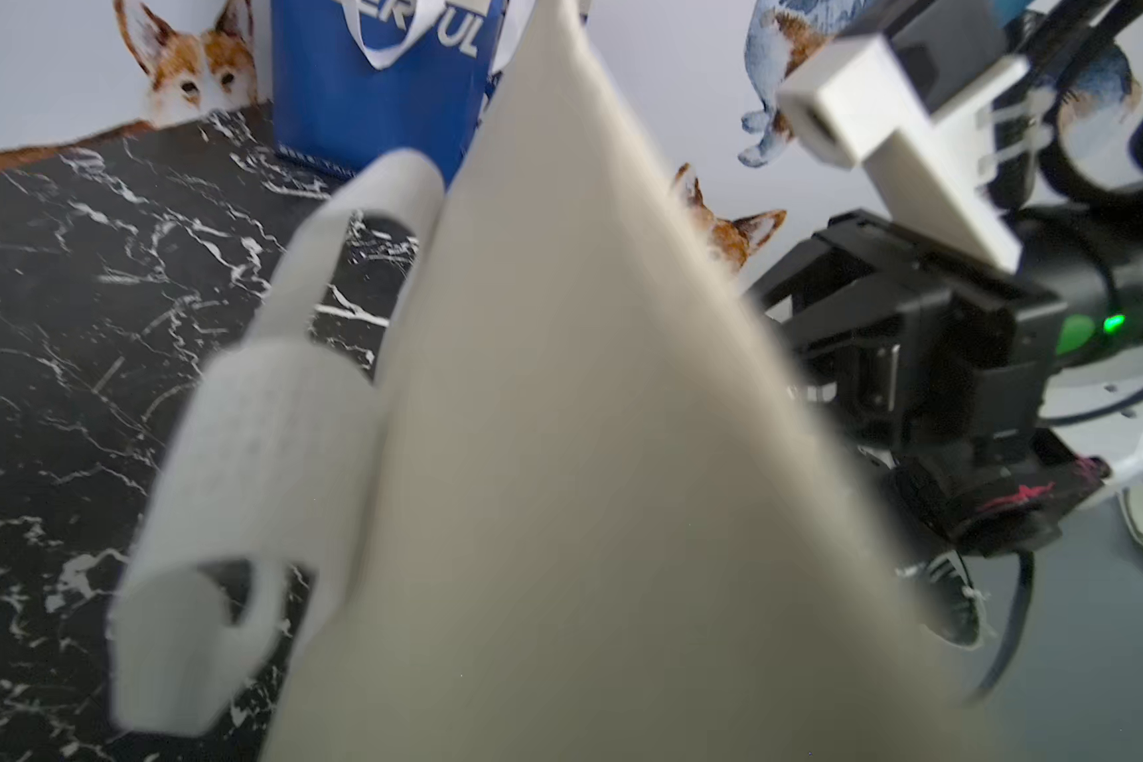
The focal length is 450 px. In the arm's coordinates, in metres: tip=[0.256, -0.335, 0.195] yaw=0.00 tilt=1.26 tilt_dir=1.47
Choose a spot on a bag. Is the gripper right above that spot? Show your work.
Bag: pixel (384, 36)
Where the gripper would land: (416, 726)
Offset right in the picture ≈ -0.117 m
Offset up in the picture ≈ 0.424 m
Picture right, in the arm's axes = (cos(yaw), sin(yaw)) = (cos(0.00), sin(0.00)) = (1.000, 0.000)
Picture up, in the arm's axes = (-sin(yaw), cos(yaw)) = (0.000, 1.000)
Move = offset right × picture right + offset up × picture up = -0.117 × (1.000, 0.000) + 0.424 × (0.000, 1.000) = (-0.117, 0.424) m
Goal = tip + move = (0.256, -0.335) + (-0.117, 0.424) = (0.139, 0.089) m
Distance to move = √((-0.117)² + 0.424²) = 0.440 m
Lined up (within 0.02 m)? 0.440 ≥ 0.02, so no
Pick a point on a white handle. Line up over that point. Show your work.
White handle: pixel (437, 2)
Where the gripper would land: (416, 726)
Offset right in the picture ≈ -0.076 m (as if seen from straight overhead; perspective puts the point's pixel right of the landing spot)
Offset up in the picture ≈ 0.425 m
Picture right, in the arm's axes = (cos(yaw), sin(yaw)) = (cos(0.00), sin(0.00)) = (1.000, 0.000)
Picture up, in the arm's axes = (-sin(yaw), cos(yaw)) = (0.000, 1.000)
Move = offset right × picture right + offset up × picture up = -0.076 × (1.000, 0.000) + 0.425 × (0.000, 1.000) = (-0.076, 0.425) m
Goal = tip + move = (0.256, -0.335) + (-0.076, 0.425) = (0.180, 0.090) m
Distance to move = √((-0.076)² + 0.425²) = 0.432 m
Lined up to begin with (within 0.02 m)? 0.432 ≥ 0.02, so no
